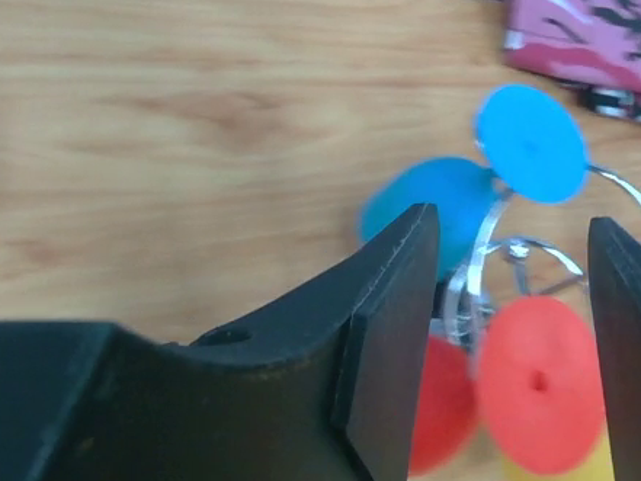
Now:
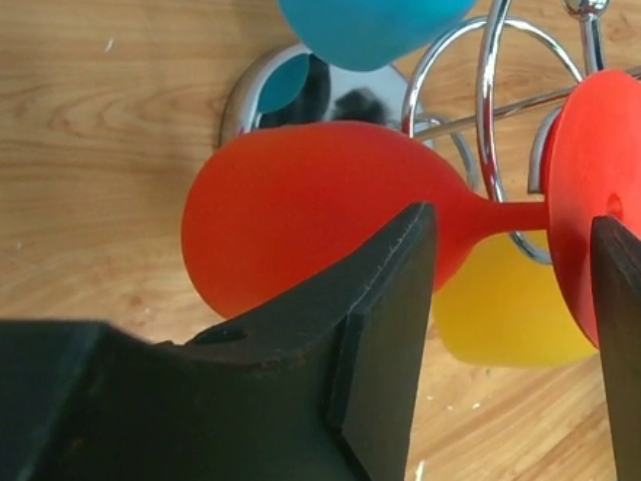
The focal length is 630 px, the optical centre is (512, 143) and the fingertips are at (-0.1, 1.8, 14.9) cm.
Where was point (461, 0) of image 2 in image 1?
[475, 235]
